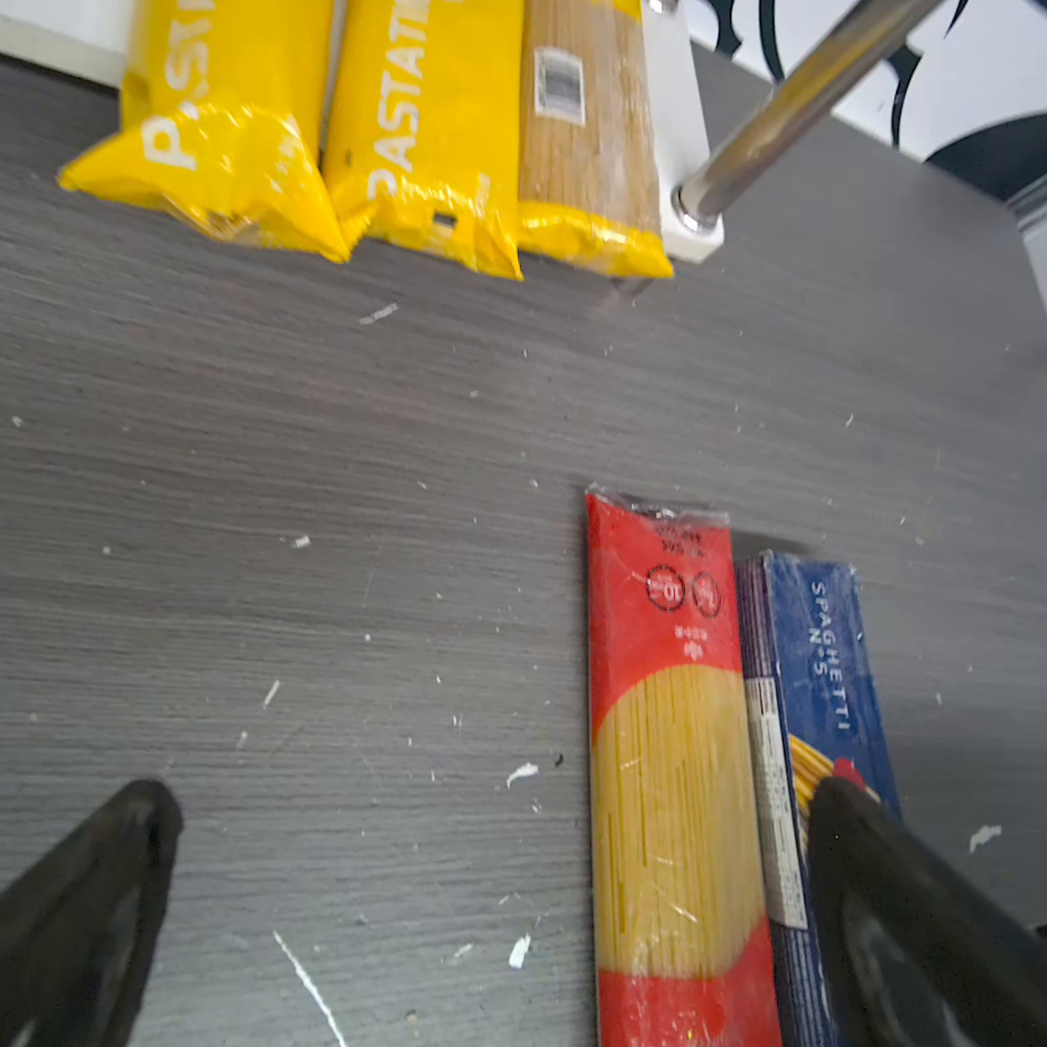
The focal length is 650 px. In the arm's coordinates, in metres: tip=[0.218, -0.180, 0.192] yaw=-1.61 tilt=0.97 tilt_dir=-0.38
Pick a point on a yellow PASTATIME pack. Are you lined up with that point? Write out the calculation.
Yellow PASTATIME pack: at (590, 173)
Where the gripper would land if lowered straight down: (268, 788)
Error right in the image ~ 0.097 m
Error up in the image ~ 0.234 m
Image right, in the arm's axes = (cos(yaw), sin(yaw)) = (cos(-1.61), sin(-1.61)) = (-0.039, -0.999)
Image up, in the arm's axes = (-sin(yaw), cos(yaw)) = (0.999, -0.039)
Move = error right * image right + error up * image up = 0.097 * (-0.039, -0.999) + 0.234 * (0.999, -0.039) = (0.230, -0.106) m
Goal = tip + move = (0.218, -0.180) + (0.230, -0.106) = (0.448, -0.286) m
Length of the move = sqrt(0.230**2 + (-0.106)**2) = 0.253 m
Lined up (within 0.02 m)? 0.253 >= 0.02, so no
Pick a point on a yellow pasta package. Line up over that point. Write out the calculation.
Yellow pasta package: at (214, 149)
Where the gripper would land if lowered straight down: (268, 788)
Error right in the image ~ -0.055 m
Error up in the image ~ 0.176 m
Image right, in the arm's axes = (cos(yaw), sin(yaw)) = (cos(-1.61), sin(-1.61)) = (-0.039, -0.999)
Image up, in the arm's axes = (-sin(yaw), cos(yaw)) = (0.999, -0.039)
Move = error right * image right + error up * image up = -0.055 * (-0.039, -0.999) + 0.176 * (0.999, -0.039) = (0.178, 0.048) m
Goal = tip + move = (0.218, -0.180) + (0.178, 0.048) = (0.396, -0.132) m
Length of the move = sqrt(0.178**2 + 0.048**2) = 0.184 m
Lined up before moving (within 0.02 m)? 0.184 >= 0.02, so no
